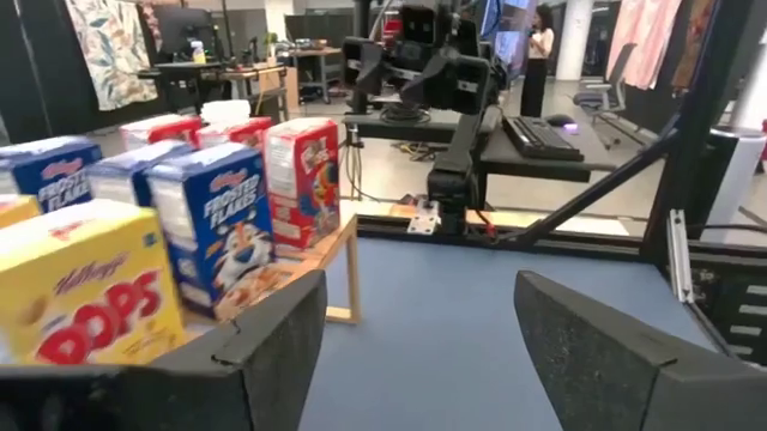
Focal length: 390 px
When the small red cardboard cereal box at (302, 139) and the yellow box at (19, 208) are compared, the object closer to the robot's fingertips is the yellow box.
The blue box at (118, 183), compared to the small red cardboard cereal box at (302, 139), appears on the left side in the image.
